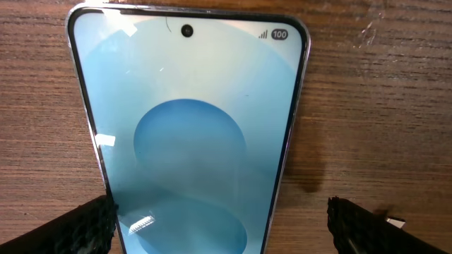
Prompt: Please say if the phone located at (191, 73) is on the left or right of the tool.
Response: Left

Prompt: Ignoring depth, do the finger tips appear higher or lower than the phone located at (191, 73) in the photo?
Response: Lower

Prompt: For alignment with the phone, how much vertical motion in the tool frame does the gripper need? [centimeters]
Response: Up: 5.6 cm

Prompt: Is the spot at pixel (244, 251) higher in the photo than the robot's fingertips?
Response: No

